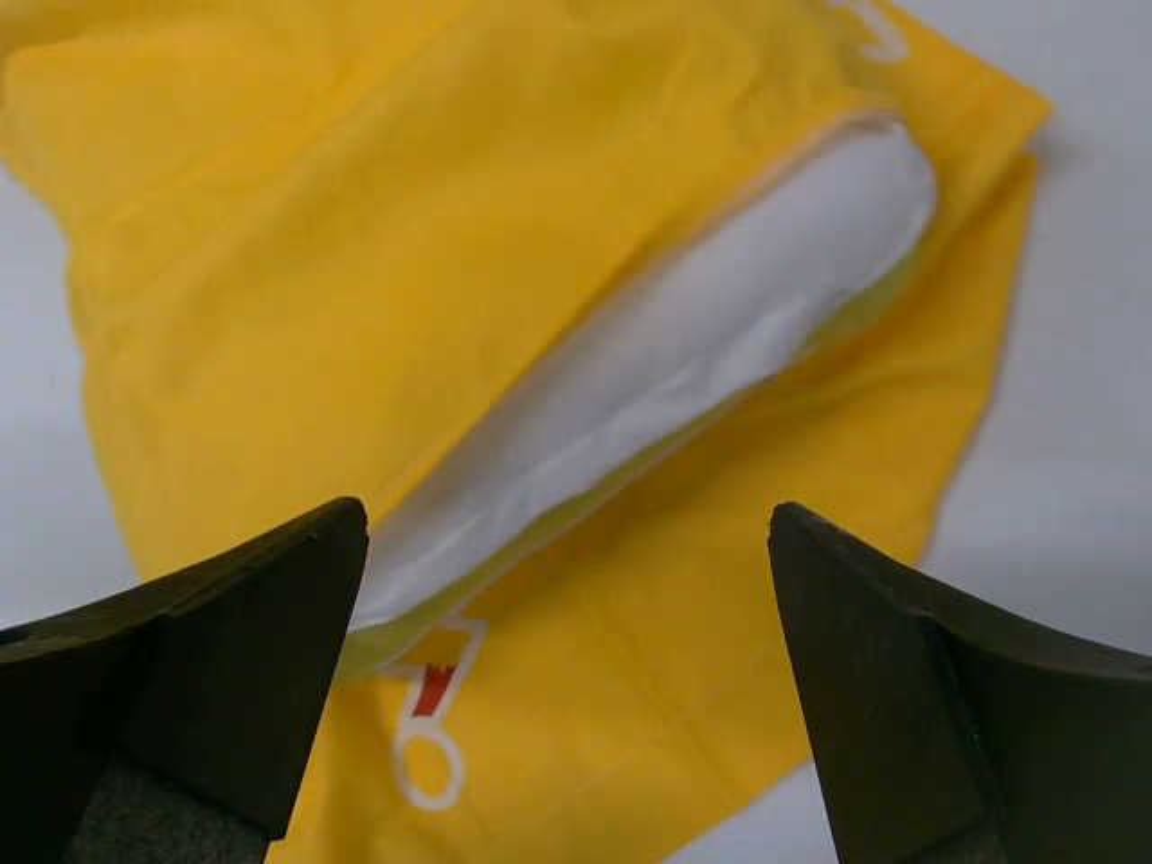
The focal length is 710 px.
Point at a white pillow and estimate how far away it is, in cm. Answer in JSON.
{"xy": [717, 319], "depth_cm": 23.9}
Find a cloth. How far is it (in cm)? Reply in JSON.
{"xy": [598, 706], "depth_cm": 32.3}
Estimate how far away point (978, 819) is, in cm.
7.0
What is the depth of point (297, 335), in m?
0.279
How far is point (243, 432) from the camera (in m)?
0.282
